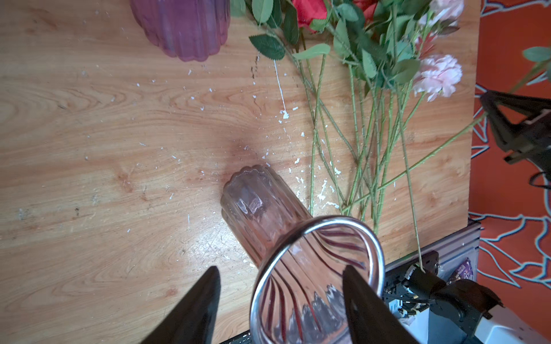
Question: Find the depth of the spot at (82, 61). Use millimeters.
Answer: 225 millimeters

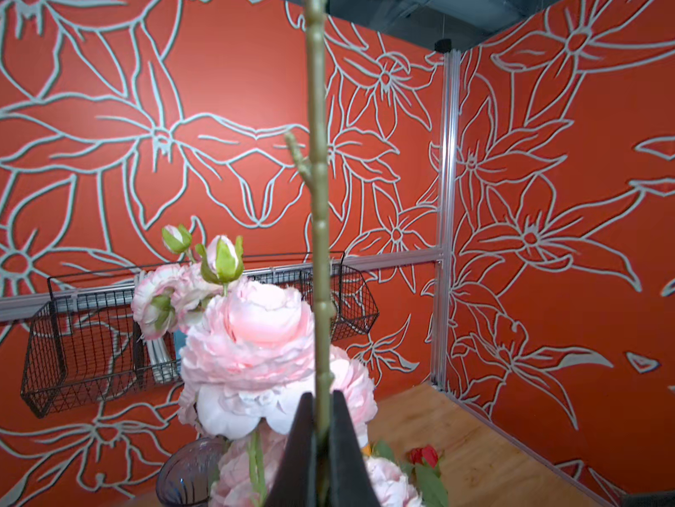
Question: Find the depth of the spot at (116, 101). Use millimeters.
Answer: 464 millimeters

